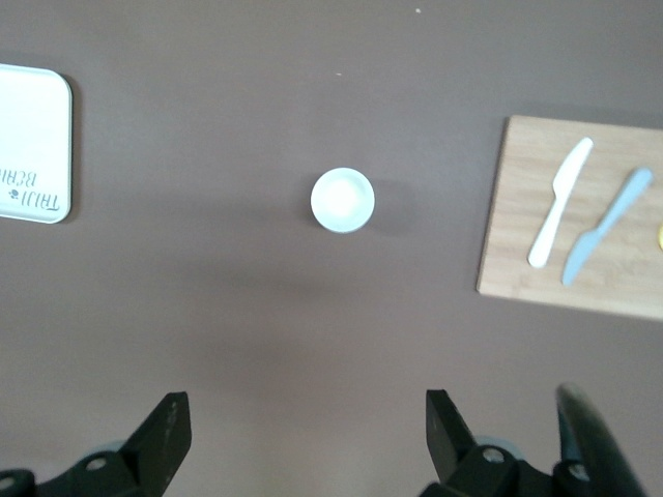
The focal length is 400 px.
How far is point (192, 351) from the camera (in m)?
0.623
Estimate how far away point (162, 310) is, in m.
0.618
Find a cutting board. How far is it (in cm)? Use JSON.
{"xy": [620, 279], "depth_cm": 53.1}
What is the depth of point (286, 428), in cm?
62.8
